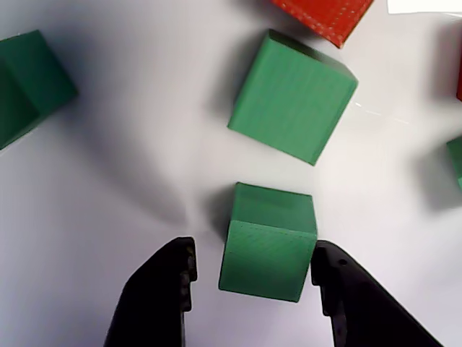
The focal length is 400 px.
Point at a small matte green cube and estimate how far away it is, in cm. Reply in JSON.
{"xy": [271, 240], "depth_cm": 9.3}
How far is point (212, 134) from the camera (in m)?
0.101
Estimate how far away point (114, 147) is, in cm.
10.3
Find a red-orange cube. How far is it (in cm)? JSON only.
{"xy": [334, 18], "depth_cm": 7.3}
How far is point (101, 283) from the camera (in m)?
0.123
